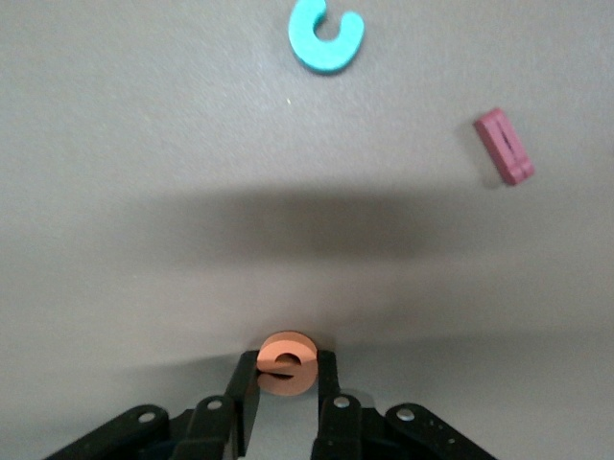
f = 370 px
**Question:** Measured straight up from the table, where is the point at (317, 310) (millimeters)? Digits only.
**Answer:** 0

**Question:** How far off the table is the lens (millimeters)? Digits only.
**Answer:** 143

